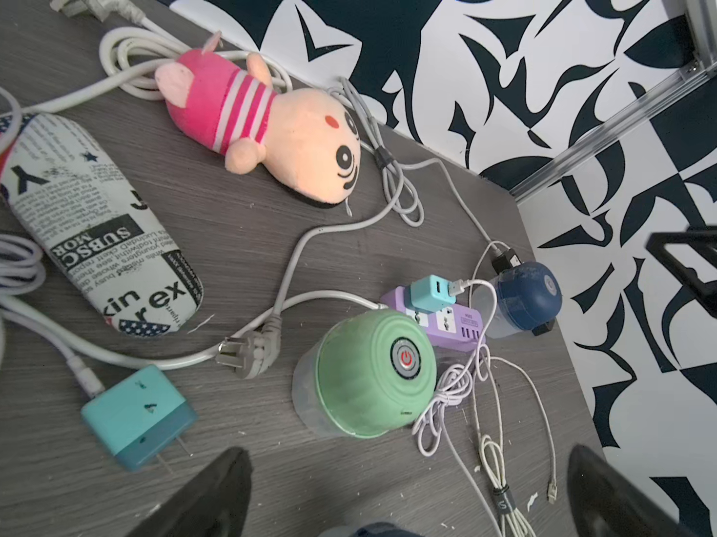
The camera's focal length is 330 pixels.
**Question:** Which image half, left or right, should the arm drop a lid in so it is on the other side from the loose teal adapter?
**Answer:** right

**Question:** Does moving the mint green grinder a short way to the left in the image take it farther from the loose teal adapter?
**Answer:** no

